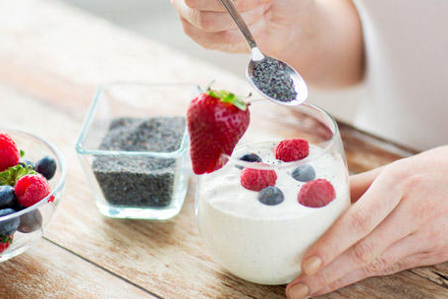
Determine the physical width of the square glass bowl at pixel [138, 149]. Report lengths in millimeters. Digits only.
73
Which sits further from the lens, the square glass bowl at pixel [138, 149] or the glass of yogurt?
square glass bowl
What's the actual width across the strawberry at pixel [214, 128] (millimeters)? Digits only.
31
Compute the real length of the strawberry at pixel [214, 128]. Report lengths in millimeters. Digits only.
48
